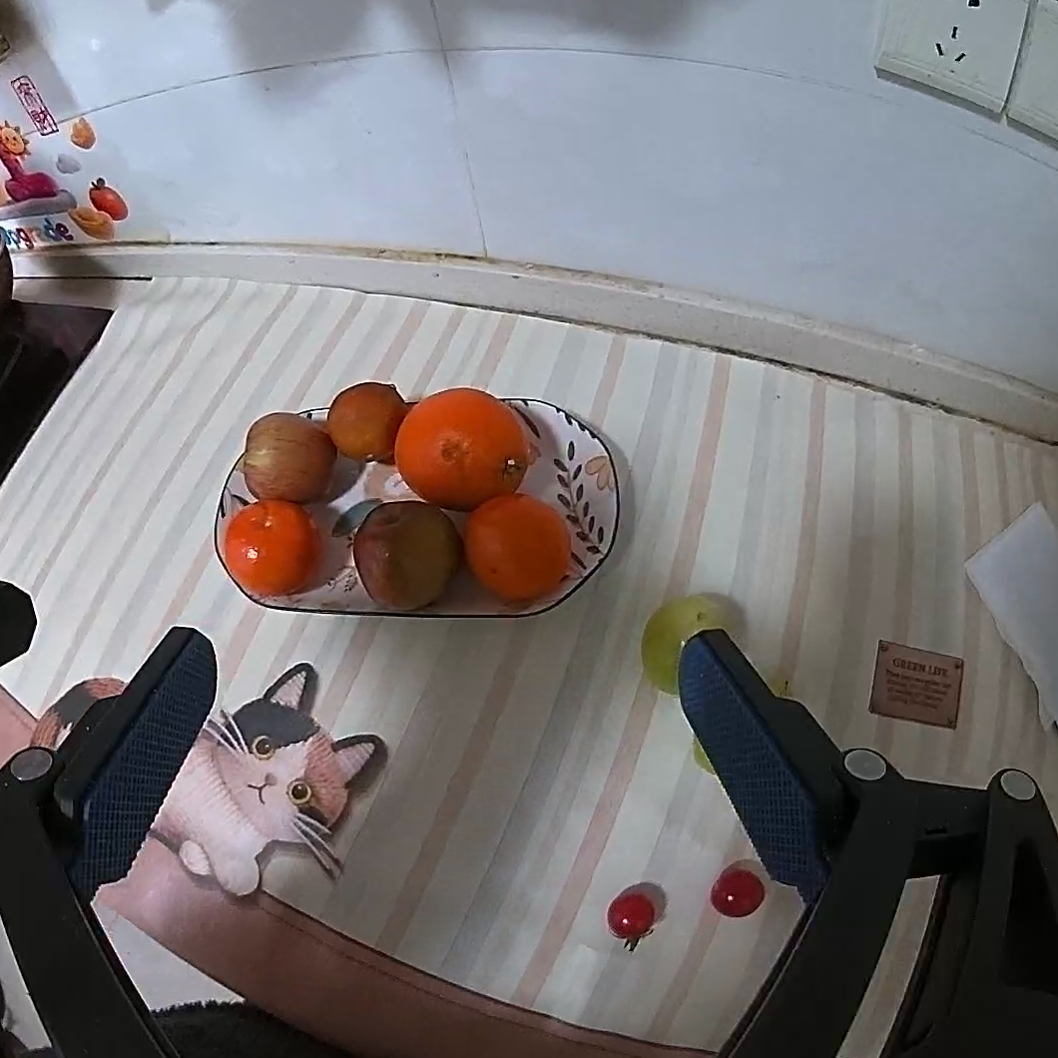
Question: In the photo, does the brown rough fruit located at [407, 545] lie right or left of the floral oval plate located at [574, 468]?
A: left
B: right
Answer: A

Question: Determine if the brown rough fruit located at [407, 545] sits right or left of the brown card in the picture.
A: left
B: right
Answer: A

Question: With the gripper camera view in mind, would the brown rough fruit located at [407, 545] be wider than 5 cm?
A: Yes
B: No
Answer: A

